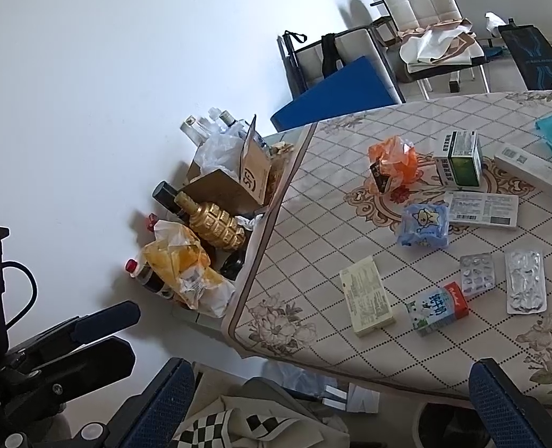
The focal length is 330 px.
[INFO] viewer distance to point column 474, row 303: 0.400 m.
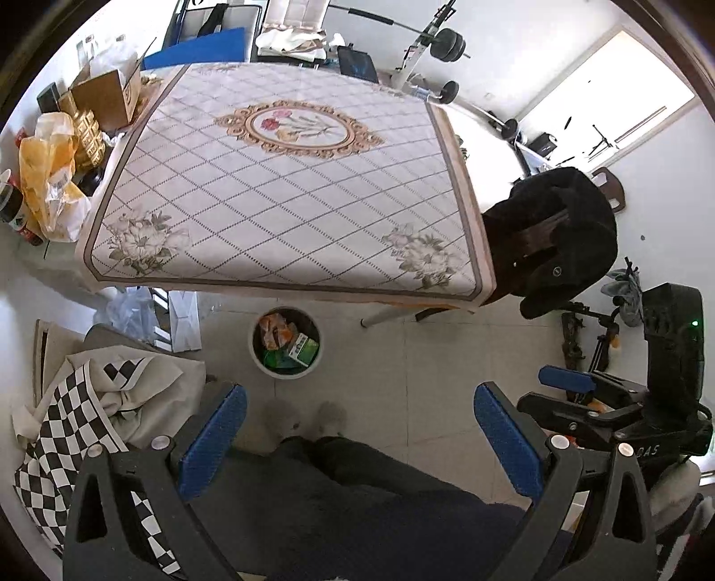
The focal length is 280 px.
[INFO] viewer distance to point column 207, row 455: 0.072 m.
